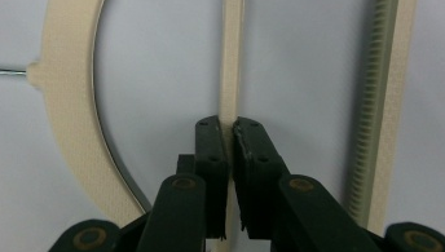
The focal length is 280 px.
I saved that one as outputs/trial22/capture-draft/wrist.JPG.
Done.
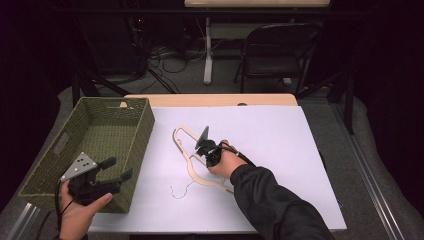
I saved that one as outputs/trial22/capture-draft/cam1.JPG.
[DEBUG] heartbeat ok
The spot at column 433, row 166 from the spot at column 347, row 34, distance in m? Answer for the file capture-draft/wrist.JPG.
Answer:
0.058
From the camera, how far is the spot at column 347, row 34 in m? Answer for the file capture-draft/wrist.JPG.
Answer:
0.098
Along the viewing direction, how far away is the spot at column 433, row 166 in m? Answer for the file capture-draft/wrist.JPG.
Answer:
0.108
